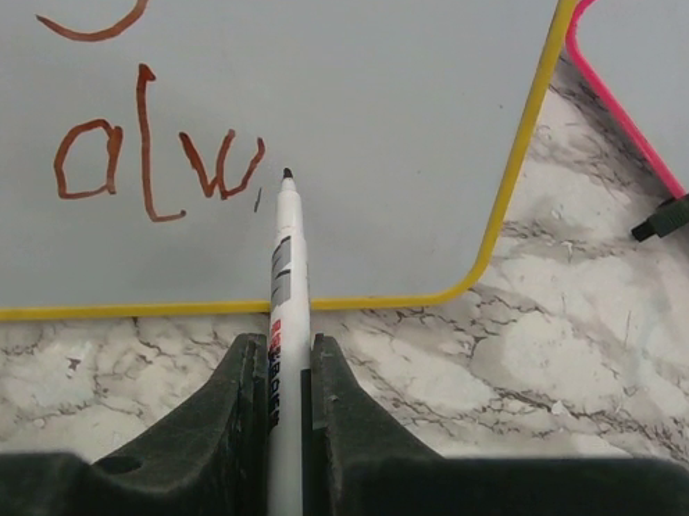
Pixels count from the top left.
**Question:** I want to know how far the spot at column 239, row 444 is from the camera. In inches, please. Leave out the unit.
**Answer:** 3.4

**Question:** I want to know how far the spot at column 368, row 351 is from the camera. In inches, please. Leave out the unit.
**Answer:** 11.6

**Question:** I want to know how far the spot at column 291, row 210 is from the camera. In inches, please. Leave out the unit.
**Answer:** 7.1

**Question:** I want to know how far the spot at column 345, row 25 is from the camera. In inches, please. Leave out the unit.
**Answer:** 7.9

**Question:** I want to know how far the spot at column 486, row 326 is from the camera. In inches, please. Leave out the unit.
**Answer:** 12.3

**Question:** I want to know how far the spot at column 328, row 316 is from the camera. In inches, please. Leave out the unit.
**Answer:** 11.6

